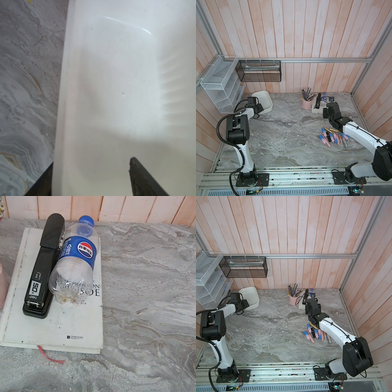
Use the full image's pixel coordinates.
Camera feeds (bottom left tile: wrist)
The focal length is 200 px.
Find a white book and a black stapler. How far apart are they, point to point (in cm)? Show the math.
White book: at (60, 326), depth ≈ 29.8 cm
Black stapler: at (43, 267), depth ≈ 29.1 cm
Gap across the image ≈ 8.4 cm
Depth gap = 29.8 - 29.1 = 0.7 cm
Straight-line distance = √(gap across the image² + depth gap²) = √(8.4² + 0.7²) = 8.4 cm
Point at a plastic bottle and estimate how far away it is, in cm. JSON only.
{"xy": [76, 261], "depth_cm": 28.8}
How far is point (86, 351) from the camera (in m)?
0.299
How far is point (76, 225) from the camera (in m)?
0.339
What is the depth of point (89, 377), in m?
0.285
